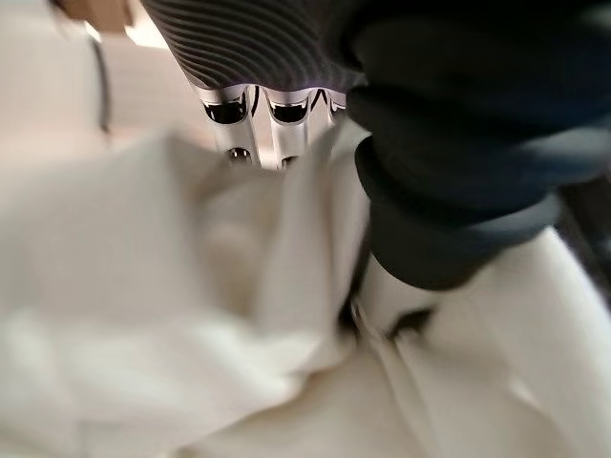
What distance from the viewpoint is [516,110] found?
0.098m

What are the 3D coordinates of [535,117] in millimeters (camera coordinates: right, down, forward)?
(75, -43, 99)

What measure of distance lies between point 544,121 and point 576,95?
1.0 centimetres

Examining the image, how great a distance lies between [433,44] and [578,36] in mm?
39

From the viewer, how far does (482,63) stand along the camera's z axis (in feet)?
0.307

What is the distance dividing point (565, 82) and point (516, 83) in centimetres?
1.4

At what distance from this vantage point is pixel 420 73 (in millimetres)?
107

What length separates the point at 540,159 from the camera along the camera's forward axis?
10.6cm

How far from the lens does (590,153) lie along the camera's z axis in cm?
10.5

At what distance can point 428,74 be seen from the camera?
0.105m

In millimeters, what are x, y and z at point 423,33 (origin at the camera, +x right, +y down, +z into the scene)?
(37, -71, 98)

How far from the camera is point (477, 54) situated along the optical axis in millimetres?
93

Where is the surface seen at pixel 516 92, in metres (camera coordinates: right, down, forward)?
(0.066, -0.049, 0.095)

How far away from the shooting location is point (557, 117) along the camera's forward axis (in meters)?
0.098

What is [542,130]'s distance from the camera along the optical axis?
10.1 centimetres

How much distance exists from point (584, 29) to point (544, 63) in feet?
0.042
